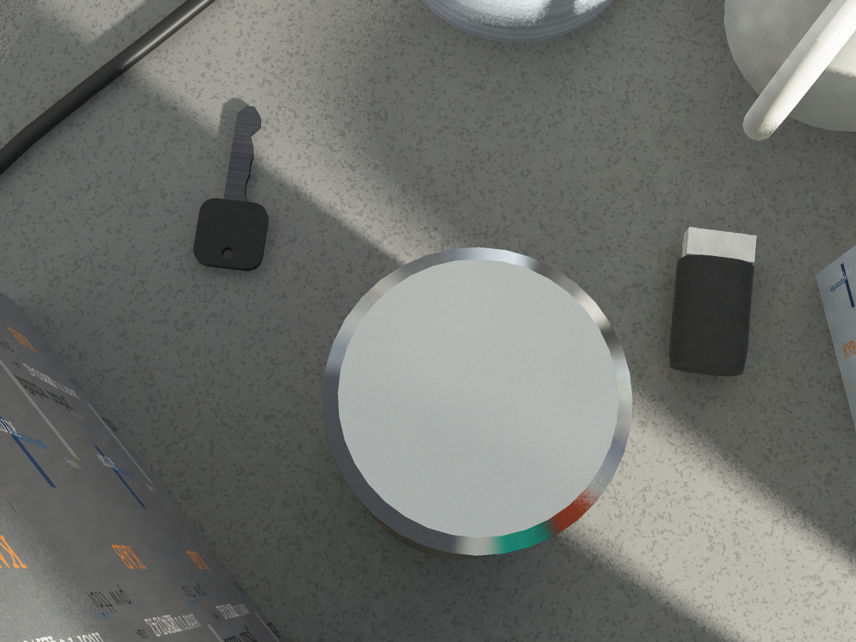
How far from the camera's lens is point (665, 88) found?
416 millimetres

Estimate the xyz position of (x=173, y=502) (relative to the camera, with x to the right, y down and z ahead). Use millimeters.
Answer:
(-81, 58, 382)

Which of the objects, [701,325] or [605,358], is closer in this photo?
[605,358]

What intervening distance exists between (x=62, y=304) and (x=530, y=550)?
0.17m

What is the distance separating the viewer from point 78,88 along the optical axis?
408mm

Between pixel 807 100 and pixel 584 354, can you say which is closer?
pixel 584 354

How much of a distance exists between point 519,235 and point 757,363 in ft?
0.29

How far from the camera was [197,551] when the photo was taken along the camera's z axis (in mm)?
351

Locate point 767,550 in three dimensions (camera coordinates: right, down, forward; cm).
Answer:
(10.9, 7.3, 38.5)

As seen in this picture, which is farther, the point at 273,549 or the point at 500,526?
the point at 273,549

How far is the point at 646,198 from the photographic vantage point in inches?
16.07

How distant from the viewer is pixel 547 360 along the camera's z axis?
0.28 m

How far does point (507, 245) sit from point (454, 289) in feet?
0.39

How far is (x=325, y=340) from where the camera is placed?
0.40 meters

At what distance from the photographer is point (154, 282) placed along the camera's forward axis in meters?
0.40

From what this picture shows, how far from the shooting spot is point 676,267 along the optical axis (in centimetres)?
39.5

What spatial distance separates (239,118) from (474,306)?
157 millimetres
